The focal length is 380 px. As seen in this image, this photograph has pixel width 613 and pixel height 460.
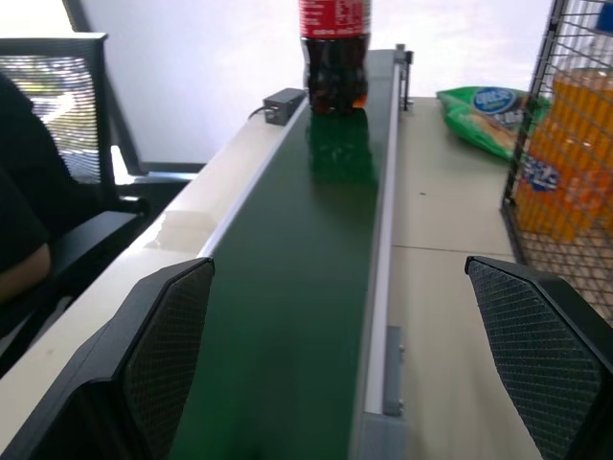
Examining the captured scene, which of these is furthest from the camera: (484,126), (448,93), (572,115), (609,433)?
(448,93)

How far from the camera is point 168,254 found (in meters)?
0.322

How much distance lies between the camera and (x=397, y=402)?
12.2 centimetres

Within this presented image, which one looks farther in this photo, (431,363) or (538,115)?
(538,115)

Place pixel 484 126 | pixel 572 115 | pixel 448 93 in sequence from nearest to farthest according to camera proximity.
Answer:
pixel 572 115
pixel 484 126
pixel 448 93

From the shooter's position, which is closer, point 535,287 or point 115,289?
point 535,287

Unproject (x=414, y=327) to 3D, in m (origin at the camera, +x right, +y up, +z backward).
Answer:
(0.067, -0.059, -0.231)

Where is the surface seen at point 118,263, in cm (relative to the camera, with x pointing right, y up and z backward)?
(-15.7, -2.7, -32.0)

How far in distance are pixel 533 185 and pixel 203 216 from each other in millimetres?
281

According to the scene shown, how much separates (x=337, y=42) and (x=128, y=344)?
0.312 metres

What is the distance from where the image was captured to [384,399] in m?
0.122

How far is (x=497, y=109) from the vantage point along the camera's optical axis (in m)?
0.469

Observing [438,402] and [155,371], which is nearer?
[155,371]

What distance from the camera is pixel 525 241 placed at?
289mm

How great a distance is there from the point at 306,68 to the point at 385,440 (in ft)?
1.029

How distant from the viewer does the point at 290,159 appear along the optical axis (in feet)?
0.913

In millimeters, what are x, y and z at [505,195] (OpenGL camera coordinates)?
(173, 30, -324)

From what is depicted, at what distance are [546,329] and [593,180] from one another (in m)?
0.226

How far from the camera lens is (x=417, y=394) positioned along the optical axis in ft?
0.648

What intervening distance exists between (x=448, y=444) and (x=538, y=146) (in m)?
0.209

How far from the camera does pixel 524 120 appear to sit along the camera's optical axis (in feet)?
0.919

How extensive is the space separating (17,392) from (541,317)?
268 millimetres

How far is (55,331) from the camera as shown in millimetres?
256
